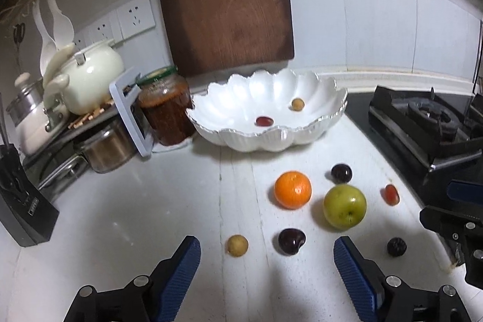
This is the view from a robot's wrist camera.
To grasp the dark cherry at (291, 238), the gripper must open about 2.5 cm.
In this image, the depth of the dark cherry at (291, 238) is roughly 20.6 cm.
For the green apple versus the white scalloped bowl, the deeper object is the white scalloped bowl.
